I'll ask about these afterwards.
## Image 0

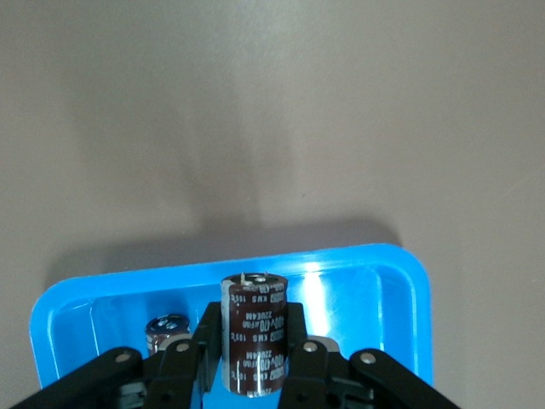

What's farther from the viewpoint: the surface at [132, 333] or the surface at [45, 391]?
The surface at [132, 333]

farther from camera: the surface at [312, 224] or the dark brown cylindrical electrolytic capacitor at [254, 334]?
The surface at [312, 224]

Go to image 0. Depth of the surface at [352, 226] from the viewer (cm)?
24.3 centimeters

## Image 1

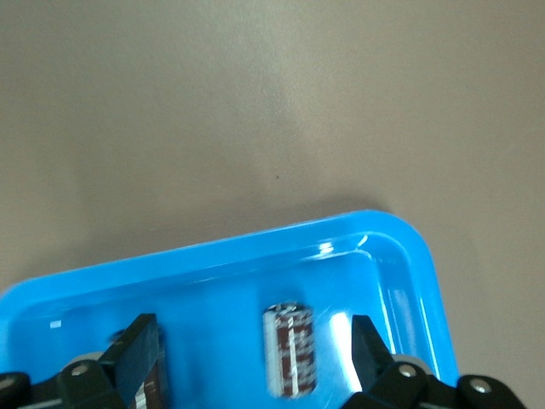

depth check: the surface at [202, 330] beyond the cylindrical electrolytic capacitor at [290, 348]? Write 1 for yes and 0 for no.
1

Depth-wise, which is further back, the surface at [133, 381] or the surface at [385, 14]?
The surface at [385, 14]

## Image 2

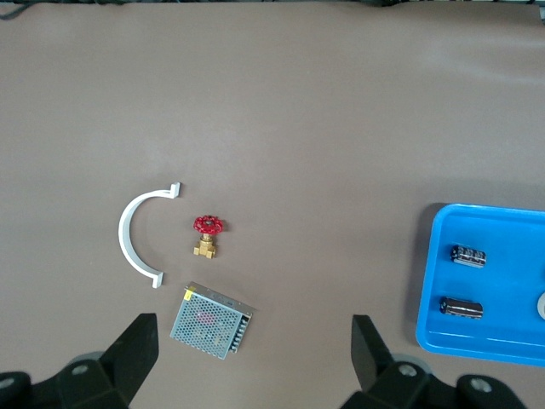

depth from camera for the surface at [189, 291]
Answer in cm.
59.4 centimeters

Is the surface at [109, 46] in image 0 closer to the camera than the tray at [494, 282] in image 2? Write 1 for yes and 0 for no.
1

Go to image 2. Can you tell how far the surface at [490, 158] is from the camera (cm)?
55.6 centimeters

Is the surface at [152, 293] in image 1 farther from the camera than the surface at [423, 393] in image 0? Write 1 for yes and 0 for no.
1

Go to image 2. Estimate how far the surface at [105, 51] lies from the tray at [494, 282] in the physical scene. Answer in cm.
81.0 centimeters

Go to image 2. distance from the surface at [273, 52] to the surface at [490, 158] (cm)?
41.2 centimeters

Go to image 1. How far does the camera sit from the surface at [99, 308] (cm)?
21.5 centimeters

